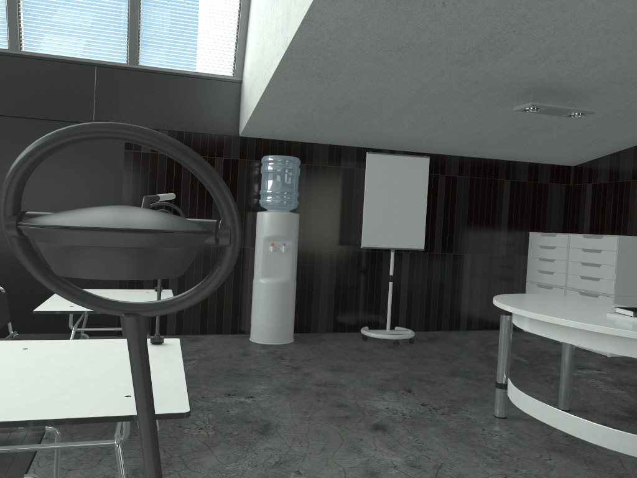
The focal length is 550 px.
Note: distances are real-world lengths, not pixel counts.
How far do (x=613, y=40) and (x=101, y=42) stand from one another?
4229 millimetres

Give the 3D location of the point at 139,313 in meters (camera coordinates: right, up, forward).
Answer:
(-0.12, -0.05, 0.38)

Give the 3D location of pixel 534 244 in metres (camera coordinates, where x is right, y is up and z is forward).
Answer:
(2.49, -0.06, 6.35)

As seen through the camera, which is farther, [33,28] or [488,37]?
[33,28]

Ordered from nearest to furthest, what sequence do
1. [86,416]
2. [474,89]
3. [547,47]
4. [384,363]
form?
[86,416] → [547,47] → [474,89] → [384,363]

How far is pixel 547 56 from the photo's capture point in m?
3.77

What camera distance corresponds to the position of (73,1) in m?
4.93

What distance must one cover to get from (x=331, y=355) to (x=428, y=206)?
216cm

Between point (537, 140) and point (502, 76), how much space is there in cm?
180

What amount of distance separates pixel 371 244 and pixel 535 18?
2722 mm

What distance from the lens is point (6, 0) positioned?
4.76 m

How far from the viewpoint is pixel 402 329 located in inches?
228

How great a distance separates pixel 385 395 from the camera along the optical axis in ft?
12.4

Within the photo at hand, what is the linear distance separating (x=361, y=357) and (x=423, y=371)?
604 millimetres

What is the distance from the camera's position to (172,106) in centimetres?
530

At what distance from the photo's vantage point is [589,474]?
106 inches

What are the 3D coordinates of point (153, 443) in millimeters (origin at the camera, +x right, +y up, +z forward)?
(-136, -168, 453)

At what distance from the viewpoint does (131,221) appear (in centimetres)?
31

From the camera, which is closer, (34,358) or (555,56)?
(34,358)

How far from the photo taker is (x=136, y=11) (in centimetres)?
505

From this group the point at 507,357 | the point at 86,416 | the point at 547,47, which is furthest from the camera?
the point at 547,47

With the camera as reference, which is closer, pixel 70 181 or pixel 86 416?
pixel 86 416

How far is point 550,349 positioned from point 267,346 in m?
2.83
